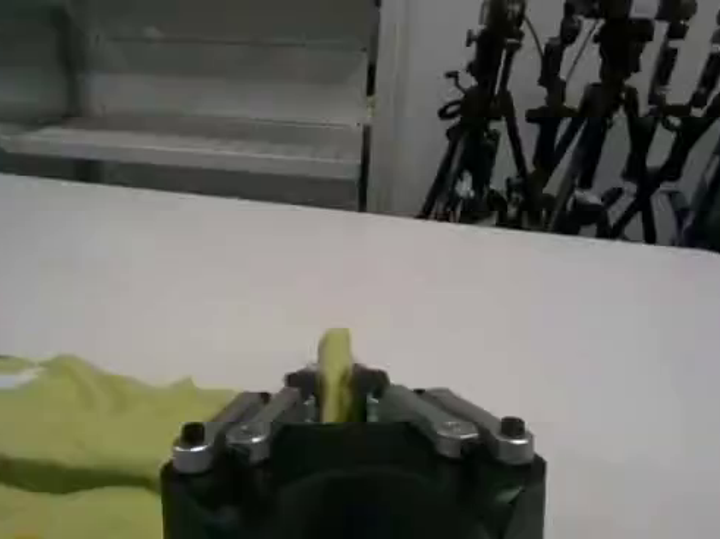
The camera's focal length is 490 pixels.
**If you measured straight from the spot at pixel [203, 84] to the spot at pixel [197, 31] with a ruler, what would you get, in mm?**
A string stretched from the spot at pixel [203, 84] to the spot at pixel [197, 31] would measure 135 millimeters.

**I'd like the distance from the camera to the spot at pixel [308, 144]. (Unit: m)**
From the lens, the spot at pixel [308, 144] is about 1.183 meters away.

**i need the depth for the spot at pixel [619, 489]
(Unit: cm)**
In camera coordinates, the spot at pixel [619, 489] has a depth of 25.1 centimeters.

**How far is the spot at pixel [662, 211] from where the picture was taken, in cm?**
From where the picture was taken, the spot at pixel [662, 211] is about 134.7 centimeters away.

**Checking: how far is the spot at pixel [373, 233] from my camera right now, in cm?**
The camera sees the spot at pixel [373, 233] at a depth of 53.8 centimeters.

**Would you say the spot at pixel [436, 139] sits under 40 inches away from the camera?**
No

